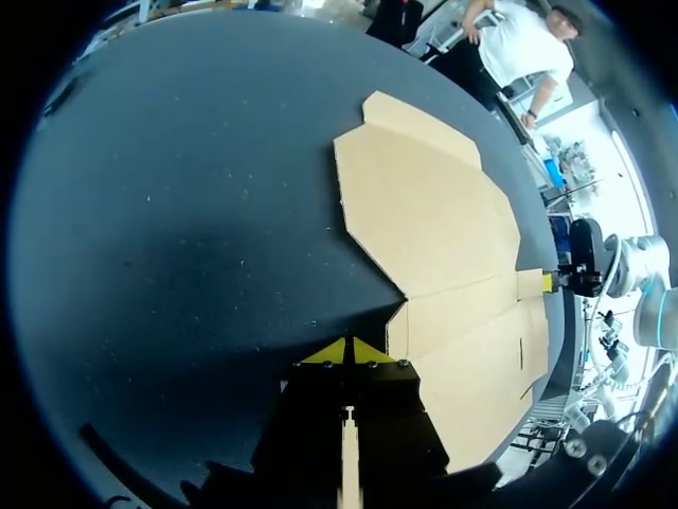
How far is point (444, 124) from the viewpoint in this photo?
0.217 meters

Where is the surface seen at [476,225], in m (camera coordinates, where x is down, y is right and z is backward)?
(-0.037, 0.128, -0.196)

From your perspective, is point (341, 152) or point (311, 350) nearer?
point (311, 350)

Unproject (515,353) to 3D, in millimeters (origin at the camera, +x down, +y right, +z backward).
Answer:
(111, 202, -198)

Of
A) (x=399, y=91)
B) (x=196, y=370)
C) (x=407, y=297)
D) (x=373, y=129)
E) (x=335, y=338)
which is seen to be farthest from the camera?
(x=399, y=91)

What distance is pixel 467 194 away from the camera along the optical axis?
20.3 cm

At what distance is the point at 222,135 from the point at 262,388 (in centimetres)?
14.2

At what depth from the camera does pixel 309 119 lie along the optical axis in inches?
5.30

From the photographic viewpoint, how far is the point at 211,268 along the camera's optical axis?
9.0 cm

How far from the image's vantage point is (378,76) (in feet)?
0.641

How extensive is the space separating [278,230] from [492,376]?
0.225 m

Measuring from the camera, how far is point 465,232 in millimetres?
181

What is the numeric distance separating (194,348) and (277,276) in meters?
0.055

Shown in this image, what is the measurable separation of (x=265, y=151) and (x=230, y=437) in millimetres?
158

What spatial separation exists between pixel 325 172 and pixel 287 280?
71mm

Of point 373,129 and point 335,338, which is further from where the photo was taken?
point 373,129

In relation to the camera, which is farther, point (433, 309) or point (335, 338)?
point (433, 309)

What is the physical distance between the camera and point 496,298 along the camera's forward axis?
18.7 centimetres

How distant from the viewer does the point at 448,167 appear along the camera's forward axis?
199 millimetres

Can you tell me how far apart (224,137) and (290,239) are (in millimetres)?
79

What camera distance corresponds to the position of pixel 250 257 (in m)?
0.100

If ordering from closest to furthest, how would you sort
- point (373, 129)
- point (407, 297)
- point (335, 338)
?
point (335, 338) < point (407, 297) < point (373, 129)

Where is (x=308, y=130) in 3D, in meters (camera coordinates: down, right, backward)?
(-0.089, -0.027, -0.132)
